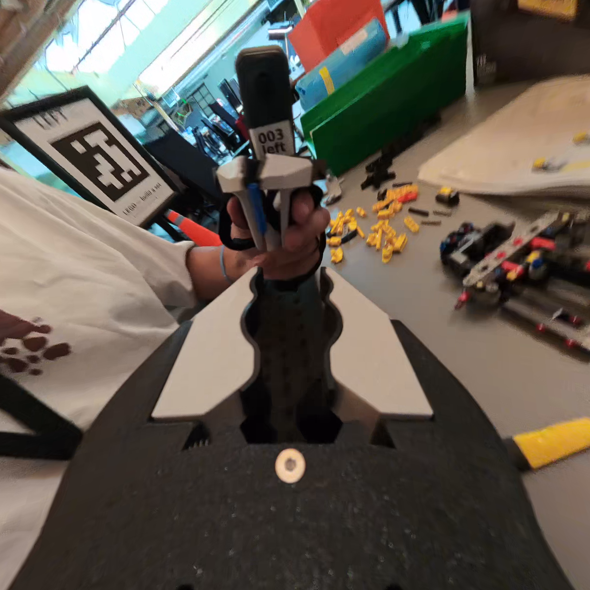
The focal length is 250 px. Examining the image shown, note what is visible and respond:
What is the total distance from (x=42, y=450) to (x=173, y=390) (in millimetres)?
185

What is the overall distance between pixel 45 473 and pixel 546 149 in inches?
20.76

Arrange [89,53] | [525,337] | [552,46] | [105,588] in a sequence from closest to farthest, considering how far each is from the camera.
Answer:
[105,588] < [525,337] < [552,46] < [89,53]

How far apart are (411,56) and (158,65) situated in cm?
626.1

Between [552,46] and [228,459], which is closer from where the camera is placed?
[228,459]

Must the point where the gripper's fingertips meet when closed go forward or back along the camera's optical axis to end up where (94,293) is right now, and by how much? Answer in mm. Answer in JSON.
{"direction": "forward", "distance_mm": 90}

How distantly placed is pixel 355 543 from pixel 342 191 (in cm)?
49.9

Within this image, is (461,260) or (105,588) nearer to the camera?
(105,588)

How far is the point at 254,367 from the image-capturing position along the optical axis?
7.5 cm

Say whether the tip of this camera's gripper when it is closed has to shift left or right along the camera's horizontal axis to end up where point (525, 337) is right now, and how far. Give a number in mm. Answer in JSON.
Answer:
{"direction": "right", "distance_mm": 165}

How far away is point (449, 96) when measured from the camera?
448mm

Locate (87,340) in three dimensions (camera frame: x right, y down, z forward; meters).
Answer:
(-0.183, 0.040, 0.218)

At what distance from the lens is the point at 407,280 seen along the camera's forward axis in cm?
26.3

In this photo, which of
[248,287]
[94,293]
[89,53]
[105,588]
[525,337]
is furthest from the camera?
[89,53]

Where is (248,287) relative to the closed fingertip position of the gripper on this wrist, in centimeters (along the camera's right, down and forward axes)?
(-2.1, 1.2, -3.8)

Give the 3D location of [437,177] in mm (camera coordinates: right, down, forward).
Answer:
(196, -162, 341)

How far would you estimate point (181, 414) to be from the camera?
0.206ft

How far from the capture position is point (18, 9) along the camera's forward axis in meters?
3.240

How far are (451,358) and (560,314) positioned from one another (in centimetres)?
7.3

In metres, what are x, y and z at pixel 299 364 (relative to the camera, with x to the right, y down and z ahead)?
(0.004, 0.068, 0.242)

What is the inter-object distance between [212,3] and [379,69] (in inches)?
247.34

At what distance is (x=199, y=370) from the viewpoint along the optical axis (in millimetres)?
74

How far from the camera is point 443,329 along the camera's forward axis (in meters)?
0.211

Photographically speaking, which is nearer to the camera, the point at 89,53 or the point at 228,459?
the point at 228,459

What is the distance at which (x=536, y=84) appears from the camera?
350 mm

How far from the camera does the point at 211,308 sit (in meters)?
0.100

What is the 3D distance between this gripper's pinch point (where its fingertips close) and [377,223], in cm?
24.8
